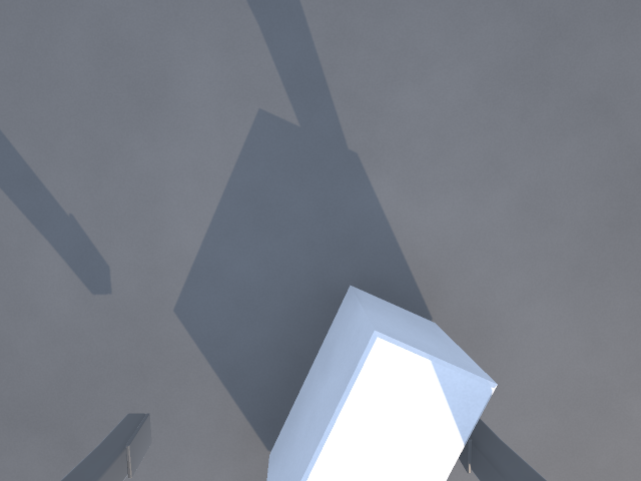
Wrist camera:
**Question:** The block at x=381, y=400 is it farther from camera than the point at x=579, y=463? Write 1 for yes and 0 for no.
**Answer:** 0

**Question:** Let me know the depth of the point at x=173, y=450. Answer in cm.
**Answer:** 17.7 cm.

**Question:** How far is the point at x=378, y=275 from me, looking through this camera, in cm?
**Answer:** 17.2 cm.

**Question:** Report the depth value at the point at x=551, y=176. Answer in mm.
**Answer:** 171 mm.

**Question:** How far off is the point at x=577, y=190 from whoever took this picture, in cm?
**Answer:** 17.2 cm.

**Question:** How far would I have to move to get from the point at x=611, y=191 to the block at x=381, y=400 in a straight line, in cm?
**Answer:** 12.6 cm.

